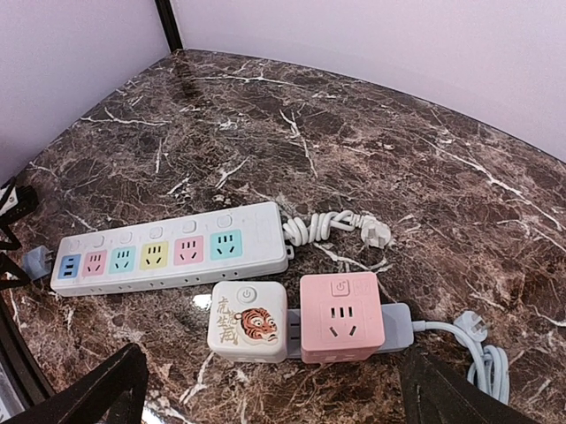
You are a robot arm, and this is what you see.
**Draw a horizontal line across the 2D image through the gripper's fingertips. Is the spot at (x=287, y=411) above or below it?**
below

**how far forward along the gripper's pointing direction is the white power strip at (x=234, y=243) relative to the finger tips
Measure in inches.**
8

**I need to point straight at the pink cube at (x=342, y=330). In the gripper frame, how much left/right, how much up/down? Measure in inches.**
right: 2 and down: 3

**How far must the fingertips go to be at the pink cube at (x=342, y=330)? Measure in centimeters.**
12

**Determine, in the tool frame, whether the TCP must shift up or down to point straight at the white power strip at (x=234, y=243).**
down

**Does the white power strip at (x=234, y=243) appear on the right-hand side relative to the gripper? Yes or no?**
no

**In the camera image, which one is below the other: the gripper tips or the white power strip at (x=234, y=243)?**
the gripper tips

